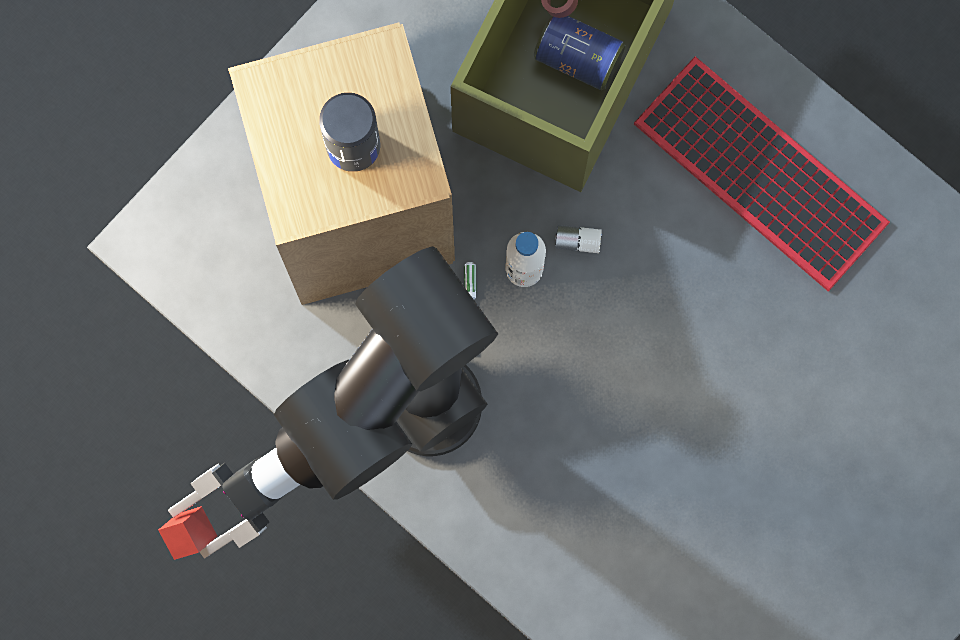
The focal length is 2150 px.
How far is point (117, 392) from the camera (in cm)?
383.0
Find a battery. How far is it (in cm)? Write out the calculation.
Pixel: (578, 239)
Opposite edges: (556, 236), (600, 241)
Span in the image = sqrt((600 - 556)^2 + (241 - 236)^2) = 44 px
Physical span: about 6.0 cm
Distance = focal length * physical span / span in the image = 2150 * 6.0 / 44 = 293.2 cm
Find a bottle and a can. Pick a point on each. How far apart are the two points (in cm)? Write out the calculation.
Bottle: at (525, 259), depth: about 283.6 cm
Can: at (579, 51), depth: about 295.3 cm
Gap in the image plane: about 29.9 cm
Depth gap = 295.3 - 283.6 = 11.7 cm
Distance = sqrt(gap in the image plane^2 + depth gap^2) = sqrt(29.9^2 + 11.7^2) = 32.1 cm
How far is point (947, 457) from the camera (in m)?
2.928
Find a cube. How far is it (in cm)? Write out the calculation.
Pixel: (188, 533)
Opposite edges: (166, 545), (209, 522)
Span in the image = sqrt((209 - 166)^2 + (545 - 522)^2) = 49 px
Physical span: about 5.8 cm
Distance = focal length * physical span / span in the image = 2150 * 5.8 / 49 = 254.5 cm
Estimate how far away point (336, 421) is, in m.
2.362
